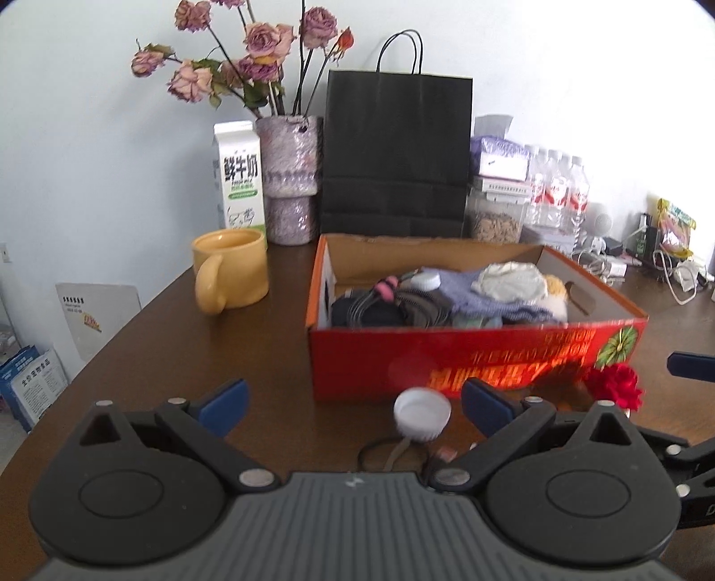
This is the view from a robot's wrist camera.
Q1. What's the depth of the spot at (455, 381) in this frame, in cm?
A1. 25 cm

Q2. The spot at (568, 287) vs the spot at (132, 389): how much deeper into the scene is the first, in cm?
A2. 13 cm

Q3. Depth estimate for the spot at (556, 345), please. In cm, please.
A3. 24 cm

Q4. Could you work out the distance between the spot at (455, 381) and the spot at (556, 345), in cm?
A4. 9 cm

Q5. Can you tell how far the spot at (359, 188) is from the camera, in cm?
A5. 56 cm

